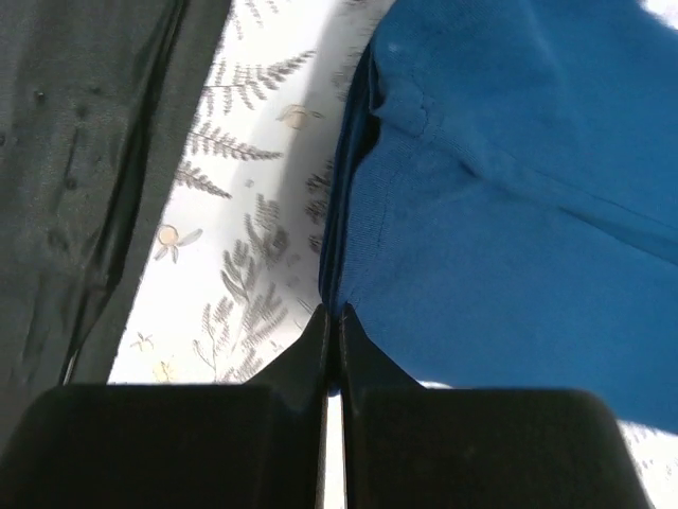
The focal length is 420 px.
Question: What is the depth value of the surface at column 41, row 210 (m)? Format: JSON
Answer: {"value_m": 0.161}

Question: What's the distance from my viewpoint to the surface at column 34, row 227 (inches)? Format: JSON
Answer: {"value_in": 6.4}

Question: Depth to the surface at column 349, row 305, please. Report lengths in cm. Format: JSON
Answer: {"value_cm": 14.3}

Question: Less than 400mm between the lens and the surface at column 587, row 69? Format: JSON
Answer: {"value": true}

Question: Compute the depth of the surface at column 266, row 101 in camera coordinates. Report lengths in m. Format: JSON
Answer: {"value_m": 0.170}

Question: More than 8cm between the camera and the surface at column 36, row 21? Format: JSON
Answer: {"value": true}

